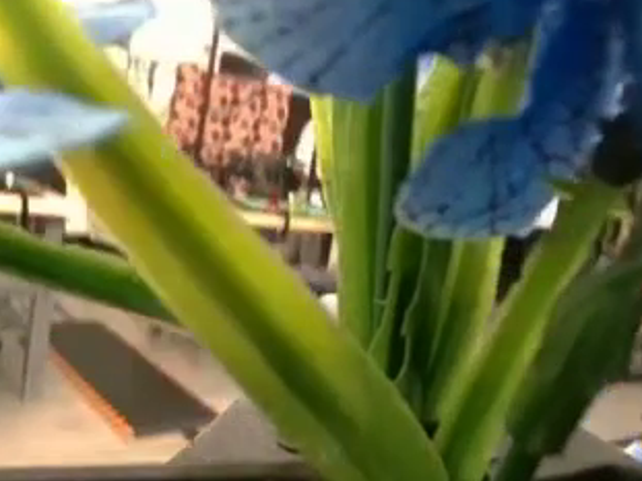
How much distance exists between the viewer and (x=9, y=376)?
3.056 metres

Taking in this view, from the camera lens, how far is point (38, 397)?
2.896m

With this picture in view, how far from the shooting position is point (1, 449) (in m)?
2.416

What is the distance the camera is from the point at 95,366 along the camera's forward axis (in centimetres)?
331.0

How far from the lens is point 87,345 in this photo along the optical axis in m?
3.574

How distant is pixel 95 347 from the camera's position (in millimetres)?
3560

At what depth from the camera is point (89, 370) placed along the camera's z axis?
327.0 cm

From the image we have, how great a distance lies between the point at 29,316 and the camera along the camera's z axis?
118.17 inches
